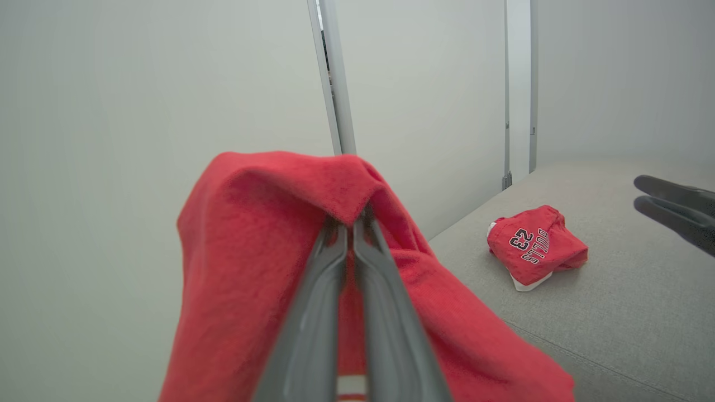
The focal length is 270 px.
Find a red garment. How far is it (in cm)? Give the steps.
Position in the image: (534, 246)
Edges: (497, 257), (569, 231)
Apparent size = √((569 - 497)² + (257 - 231)²) = 77 px
True size ≈ 12.6 cm
Depth = focal length · true size / apparent size = 270 · 12.6 / 77 = 44.2 cm
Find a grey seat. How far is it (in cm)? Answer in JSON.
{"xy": [616, 316], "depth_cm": 36.8}
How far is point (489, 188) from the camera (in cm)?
136.3
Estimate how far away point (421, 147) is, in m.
0.958
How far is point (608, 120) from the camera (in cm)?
100.5
